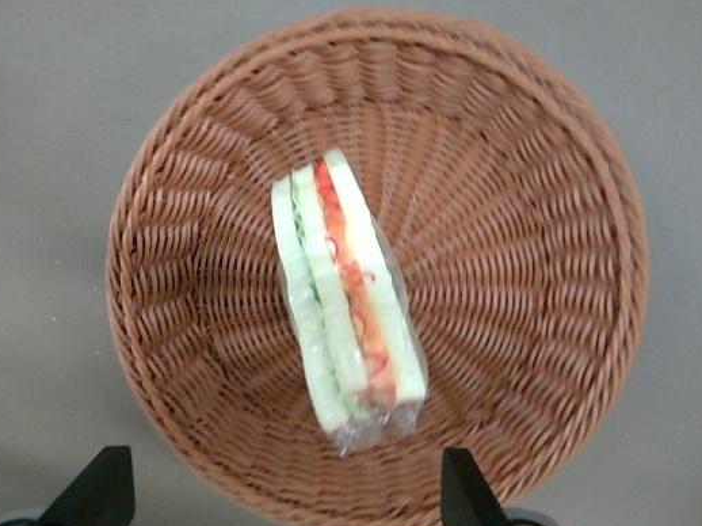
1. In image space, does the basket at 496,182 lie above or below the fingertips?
above
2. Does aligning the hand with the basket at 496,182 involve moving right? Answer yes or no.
yes
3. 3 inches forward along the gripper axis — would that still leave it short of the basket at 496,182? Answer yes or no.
yes
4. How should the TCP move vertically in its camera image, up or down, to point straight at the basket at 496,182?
up
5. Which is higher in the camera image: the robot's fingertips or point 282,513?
the robot's fingertips
